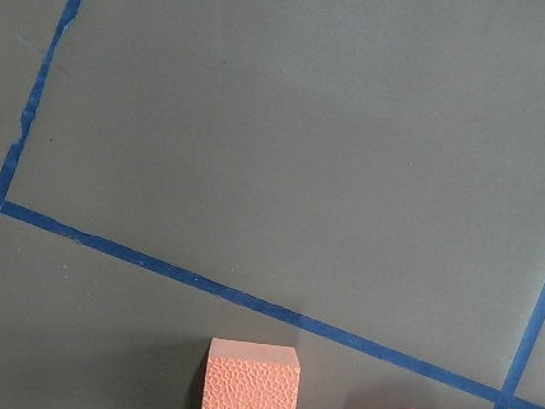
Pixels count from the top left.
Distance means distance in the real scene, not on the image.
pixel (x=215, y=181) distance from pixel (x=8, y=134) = 6.0 inches
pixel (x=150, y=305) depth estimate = 16.6 inches
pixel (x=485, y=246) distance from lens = 17.0 inches
